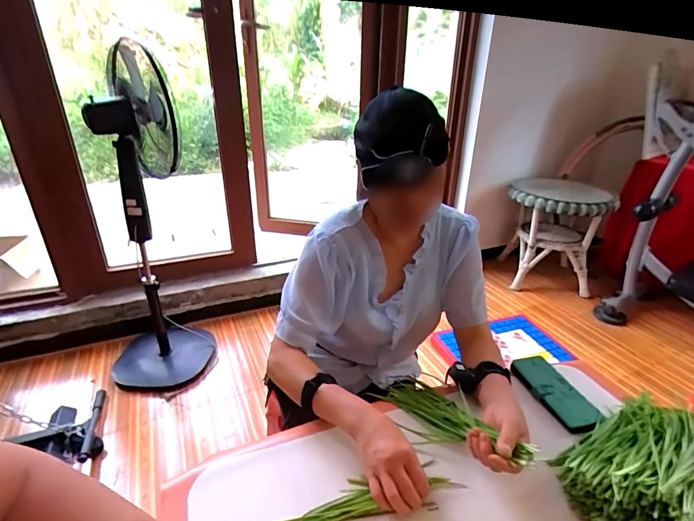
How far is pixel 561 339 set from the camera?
235.4 cm

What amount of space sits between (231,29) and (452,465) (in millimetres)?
1564

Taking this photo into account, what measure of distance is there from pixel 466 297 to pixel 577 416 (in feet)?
0.969

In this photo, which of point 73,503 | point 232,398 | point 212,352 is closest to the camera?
point 73,503

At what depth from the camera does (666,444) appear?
54.8cm

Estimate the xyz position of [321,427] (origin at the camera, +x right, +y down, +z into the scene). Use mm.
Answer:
(-42, 269, 637)

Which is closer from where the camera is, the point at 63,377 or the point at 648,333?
the point at 63,377

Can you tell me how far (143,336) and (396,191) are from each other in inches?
65.21

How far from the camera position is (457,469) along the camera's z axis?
0.576 m

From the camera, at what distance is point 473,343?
0.780m

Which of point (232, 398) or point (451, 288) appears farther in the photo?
point (232, 398)

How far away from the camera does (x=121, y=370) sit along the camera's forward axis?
1.760 metres

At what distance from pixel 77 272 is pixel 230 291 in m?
0.695

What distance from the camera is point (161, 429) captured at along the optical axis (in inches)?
60.86

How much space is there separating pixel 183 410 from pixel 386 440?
1.317 meters

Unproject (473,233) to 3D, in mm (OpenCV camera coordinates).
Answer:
(279, -59, 872)

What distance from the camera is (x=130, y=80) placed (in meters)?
1.351

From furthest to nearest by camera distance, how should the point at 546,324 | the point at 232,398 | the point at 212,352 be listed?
1. the point at 546,324
2. the point at 212,352
3. the point at 232,398

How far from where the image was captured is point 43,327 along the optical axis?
1825 mm

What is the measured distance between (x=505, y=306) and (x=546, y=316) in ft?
0.885

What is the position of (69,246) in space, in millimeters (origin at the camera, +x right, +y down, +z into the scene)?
(-1259, -62, 1788)

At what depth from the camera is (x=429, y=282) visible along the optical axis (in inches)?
33.16

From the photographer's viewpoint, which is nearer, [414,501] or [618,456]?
[414,501]
